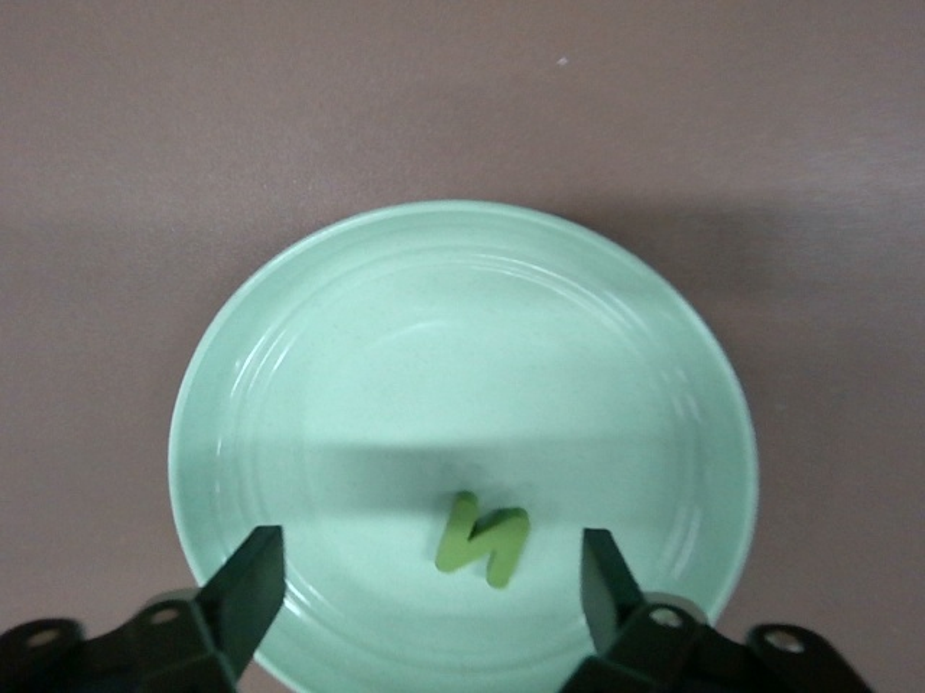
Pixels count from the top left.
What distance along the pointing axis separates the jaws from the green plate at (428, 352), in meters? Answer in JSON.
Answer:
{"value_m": 0.043}
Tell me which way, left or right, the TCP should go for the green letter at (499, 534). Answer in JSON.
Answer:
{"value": "right"}
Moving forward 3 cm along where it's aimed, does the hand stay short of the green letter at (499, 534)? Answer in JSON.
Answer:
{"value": true}
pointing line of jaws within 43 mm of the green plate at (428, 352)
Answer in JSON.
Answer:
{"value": false}
